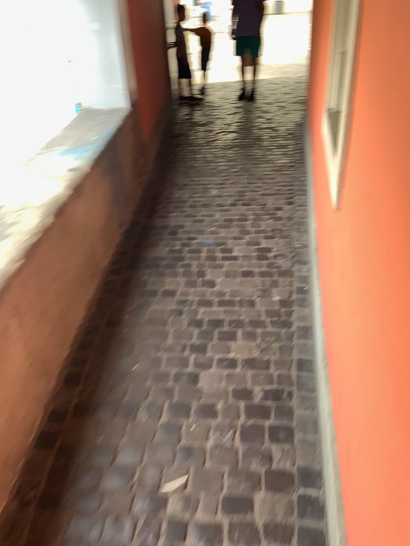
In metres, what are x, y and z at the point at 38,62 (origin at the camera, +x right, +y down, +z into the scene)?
(-1.36, -1.69, 3.72)

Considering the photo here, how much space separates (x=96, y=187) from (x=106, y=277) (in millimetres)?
528

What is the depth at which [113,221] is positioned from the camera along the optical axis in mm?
2969

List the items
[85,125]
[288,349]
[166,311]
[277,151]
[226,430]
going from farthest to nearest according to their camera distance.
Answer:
[277,151], [85,125], [166,311], [288,349], [226,430]

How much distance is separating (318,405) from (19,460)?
1098 millimetres

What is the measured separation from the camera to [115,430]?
5.62 feet

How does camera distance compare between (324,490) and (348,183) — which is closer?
(348,183)

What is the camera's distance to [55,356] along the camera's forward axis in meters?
1.93

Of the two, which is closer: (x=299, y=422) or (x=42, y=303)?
(x=299, y=422)

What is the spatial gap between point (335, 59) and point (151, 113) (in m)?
3.70

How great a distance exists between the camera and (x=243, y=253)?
283 centimetres

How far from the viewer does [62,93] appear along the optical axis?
12.6 feet

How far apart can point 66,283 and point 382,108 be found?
1637 mm

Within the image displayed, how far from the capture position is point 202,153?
4.62 metres

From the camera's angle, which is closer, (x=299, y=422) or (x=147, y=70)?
(x=299, y=422)

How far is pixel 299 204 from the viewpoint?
3398 millimetres

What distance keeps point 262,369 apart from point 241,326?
12.3 inches

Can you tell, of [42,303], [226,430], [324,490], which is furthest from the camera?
[42,303]

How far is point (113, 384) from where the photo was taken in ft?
6.33

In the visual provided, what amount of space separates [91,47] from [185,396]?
2.91m

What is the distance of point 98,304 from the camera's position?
246 cm

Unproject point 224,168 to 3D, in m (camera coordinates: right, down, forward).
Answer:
(0.19, -0.92, 4.21)

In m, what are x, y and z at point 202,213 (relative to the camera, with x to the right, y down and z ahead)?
(-0.01, -0.40, 3.39)
